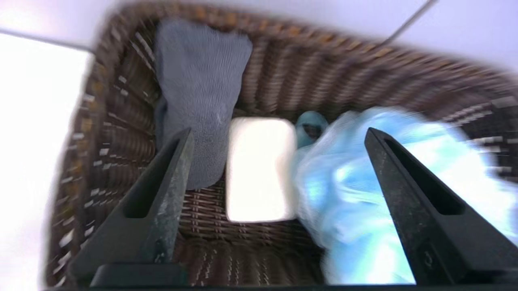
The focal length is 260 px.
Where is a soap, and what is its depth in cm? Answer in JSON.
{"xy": [259, 169], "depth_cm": 24.9}
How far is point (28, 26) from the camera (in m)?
0.250
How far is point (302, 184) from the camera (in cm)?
19.3
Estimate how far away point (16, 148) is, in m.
0.244
